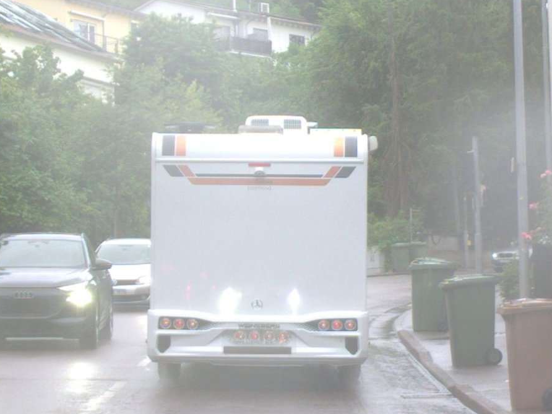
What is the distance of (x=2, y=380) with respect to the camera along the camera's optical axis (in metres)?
23.1

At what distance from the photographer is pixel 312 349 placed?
2093 cm

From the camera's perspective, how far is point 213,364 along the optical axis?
2092 centimetres

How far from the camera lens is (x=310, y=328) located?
20926 millimetres

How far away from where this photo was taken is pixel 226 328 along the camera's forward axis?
20940mm

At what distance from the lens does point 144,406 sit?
1982 cm

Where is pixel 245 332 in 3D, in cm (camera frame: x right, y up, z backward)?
(-29, -123, -2088)

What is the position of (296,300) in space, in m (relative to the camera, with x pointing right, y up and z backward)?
(0.21, -0.92, -20.99)

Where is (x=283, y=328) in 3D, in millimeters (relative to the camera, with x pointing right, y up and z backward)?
(70, -1192, -20907)

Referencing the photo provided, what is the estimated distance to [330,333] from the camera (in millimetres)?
20898

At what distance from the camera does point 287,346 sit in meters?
21.0

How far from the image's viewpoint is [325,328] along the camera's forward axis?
68.6ft
